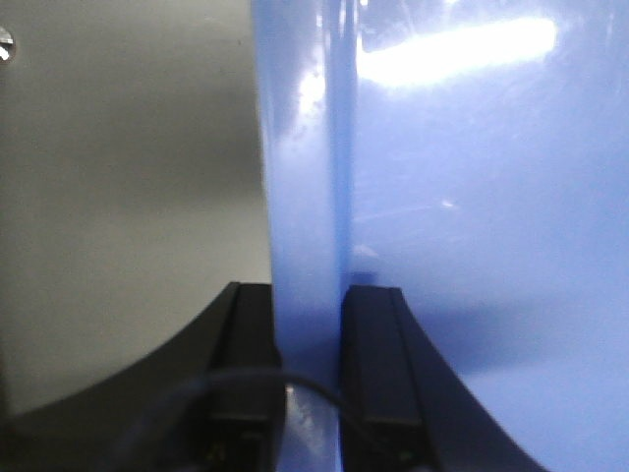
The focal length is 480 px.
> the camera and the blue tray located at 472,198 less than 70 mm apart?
nope
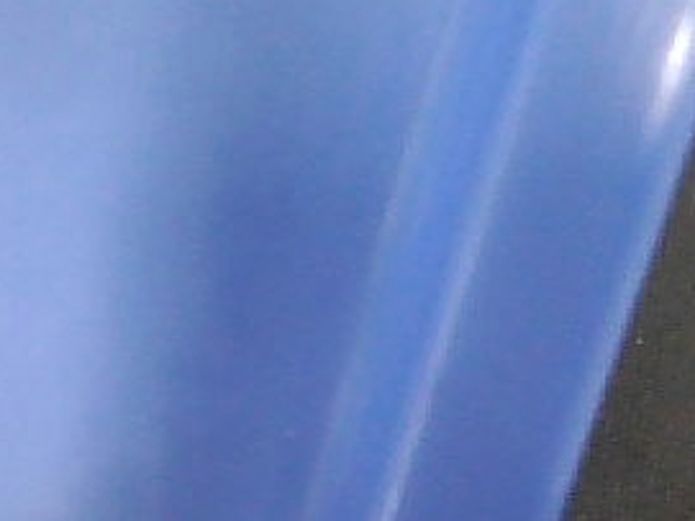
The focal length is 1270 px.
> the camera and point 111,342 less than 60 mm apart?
nope
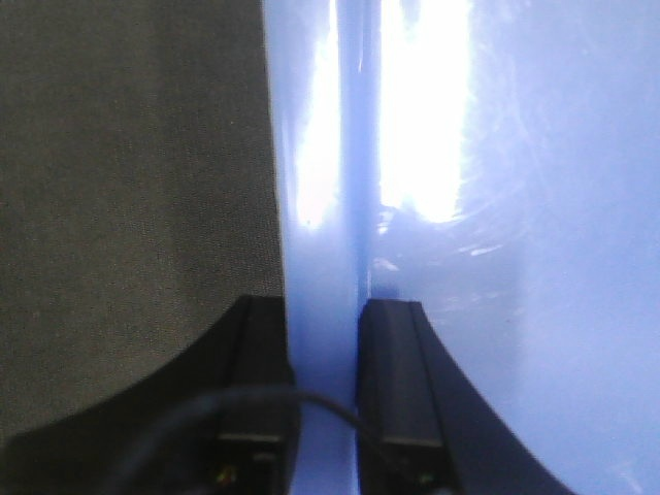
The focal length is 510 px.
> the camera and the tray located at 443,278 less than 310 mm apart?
yep
